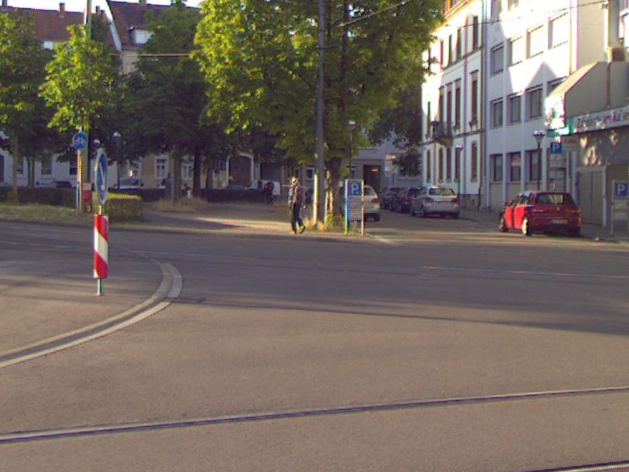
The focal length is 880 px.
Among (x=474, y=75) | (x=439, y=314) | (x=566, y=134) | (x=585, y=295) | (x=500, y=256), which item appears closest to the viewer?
(x=439, y=314)

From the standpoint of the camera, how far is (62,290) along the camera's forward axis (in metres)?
10.4

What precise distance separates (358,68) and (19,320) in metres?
22.3

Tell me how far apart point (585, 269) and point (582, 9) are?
25.6 metres

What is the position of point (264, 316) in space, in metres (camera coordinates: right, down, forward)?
(-0.54, 0.80, 9.22)

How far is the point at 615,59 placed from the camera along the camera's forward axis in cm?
3368

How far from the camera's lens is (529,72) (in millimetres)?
44028

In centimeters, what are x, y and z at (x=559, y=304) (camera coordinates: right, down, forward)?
(277, 74, 1077)

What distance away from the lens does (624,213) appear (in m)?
33.8

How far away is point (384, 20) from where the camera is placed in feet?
93.8

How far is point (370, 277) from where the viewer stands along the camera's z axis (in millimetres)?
13503

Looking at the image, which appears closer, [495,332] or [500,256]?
[495,332]

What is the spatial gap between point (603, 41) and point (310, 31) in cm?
1094

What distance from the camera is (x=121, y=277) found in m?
12.1

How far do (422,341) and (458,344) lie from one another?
0.31 metres

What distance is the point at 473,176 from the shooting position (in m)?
54.4

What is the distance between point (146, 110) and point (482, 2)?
75.1 ft

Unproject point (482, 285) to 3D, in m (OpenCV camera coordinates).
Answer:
(2.23, 0.63, 12.54)

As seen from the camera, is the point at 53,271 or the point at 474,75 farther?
the point at 474,75

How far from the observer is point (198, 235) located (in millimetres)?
23116

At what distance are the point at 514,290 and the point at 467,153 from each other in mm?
44526

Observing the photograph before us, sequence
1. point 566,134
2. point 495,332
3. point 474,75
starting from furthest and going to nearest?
point 474,75 > point 566,134 > point 495,332
